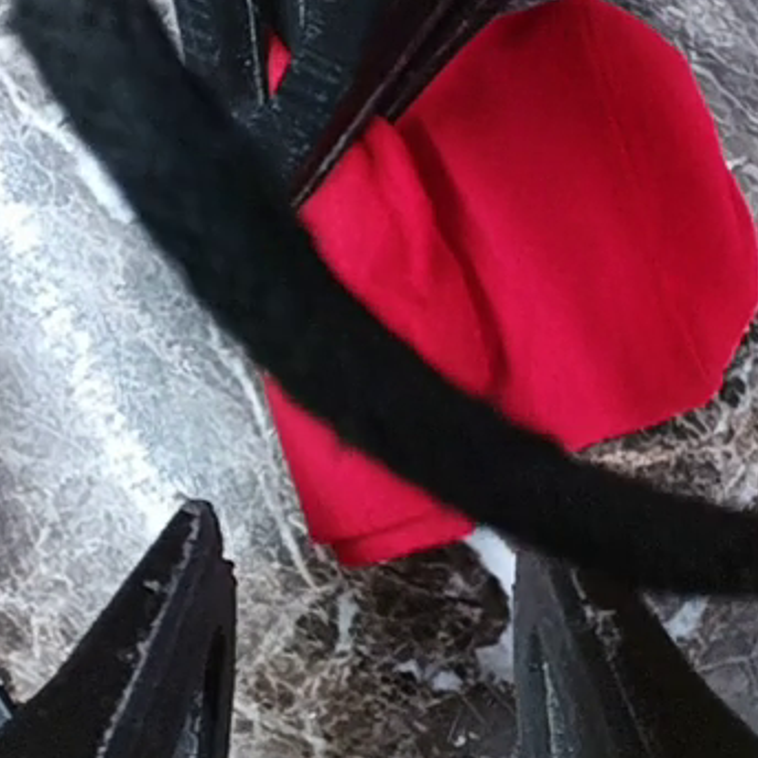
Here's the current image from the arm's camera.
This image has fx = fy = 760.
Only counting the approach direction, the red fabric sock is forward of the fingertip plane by 6.1 centimeters.
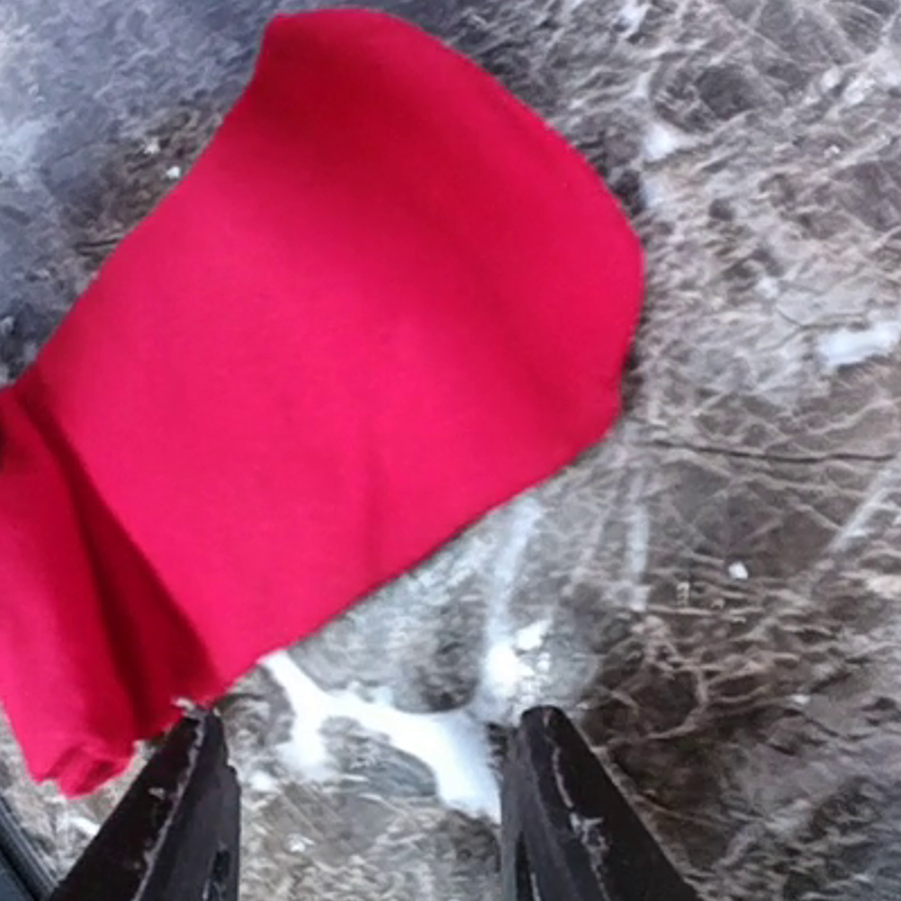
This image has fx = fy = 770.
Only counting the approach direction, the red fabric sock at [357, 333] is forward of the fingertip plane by 5.3 centimeters.
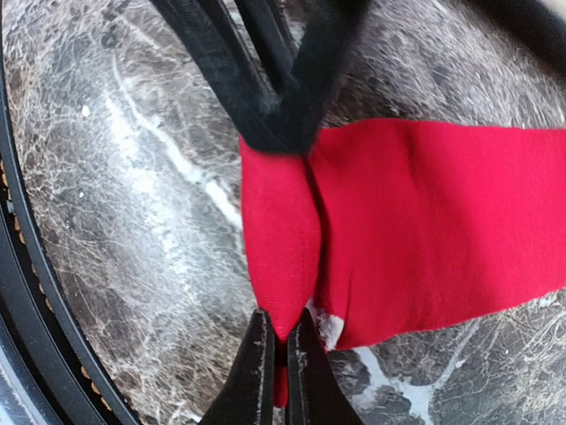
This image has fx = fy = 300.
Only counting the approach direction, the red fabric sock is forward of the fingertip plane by 3.2 centimeters.
